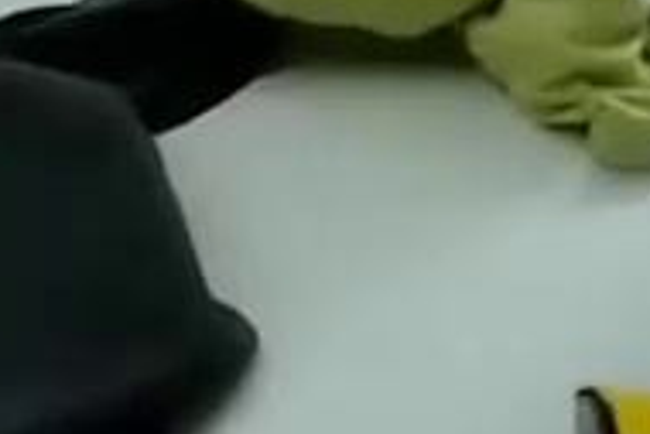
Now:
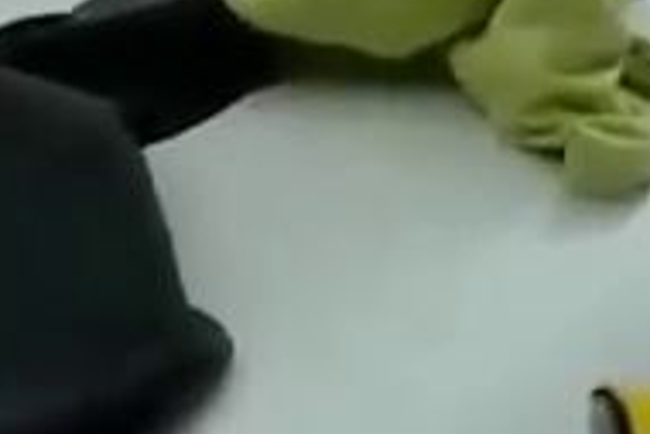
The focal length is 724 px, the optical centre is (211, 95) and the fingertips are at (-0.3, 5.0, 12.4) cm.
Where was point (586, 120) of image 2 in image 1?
[610, 92]
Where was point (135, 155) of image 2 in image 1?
[146, 144]
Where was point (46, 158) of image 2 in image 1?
[53, 151]
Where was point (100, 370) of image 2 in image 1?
[113, 369]
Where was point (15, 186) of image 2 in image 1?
[22, 180]
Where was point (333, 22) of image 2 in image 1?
[343, 2]
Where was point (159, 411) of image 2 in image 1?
[180, 411]
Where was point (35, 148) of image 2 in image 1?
[42, 140]
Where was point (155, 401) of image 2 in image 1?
[175, 400]
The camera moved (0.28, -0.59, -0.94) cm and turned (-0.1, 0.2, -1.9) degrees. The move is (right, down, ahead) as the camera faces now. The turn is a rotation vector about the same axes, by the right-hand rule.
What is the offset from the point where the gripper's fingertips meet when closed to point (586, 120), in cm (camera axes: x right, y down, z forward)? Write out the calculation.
Same point in image 1: (610, 92)
Lens distortion: too large to triangulate
Estimated depth ≈ 25.5 cm
Right of the camera ≈ 14.6 cm
Down from the camera ≈ 1.0 cm
Offset = (right, down, depth) − fingertips = (14.6, 1.0, 25.5) − (-0.3, 5.0, 12.4) = (14.9, -4.0, 13.1) cm
Between the fingers? no
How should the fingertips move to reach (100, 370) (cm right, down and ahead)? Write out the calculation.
Same point in image 1: (113, 369)
Lens distortion: too large to triangulate
Estimated depth ≈ 18.3 cm
Right of the camera ≈ -3.0 cm
Down from the camera ≈ 7.4 cm
Offset = (right, down, depth) − fingertips = (-3.0, 7.4, 18.3) − (-0.3, 5.0, 12.4) = (-2.7, 2.4, 5.9) cm
Between the fingers? no
